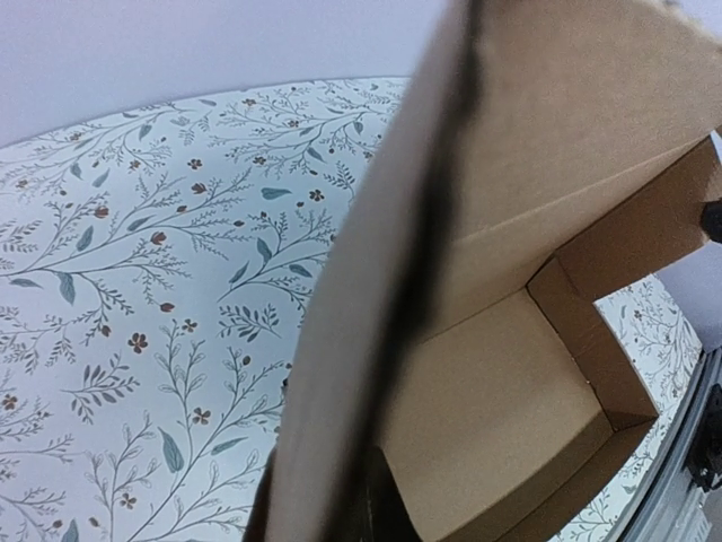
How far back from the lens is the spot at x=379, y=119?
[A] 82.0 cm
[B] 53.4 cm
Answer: B
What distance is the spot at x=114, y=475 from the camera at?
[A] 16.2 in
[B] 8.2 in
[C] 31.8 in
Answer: B
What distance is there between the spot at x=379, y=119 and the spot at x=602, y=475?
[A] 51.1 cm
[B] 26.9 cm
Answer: A
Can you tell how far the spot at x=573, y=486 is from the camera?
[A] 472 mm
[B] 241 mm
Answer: B
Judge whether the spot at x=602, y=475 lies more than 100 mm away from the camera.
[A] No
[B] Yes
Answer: B
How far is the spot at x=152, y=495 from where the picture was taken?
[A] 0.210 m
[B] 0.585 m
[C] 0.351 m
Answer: A
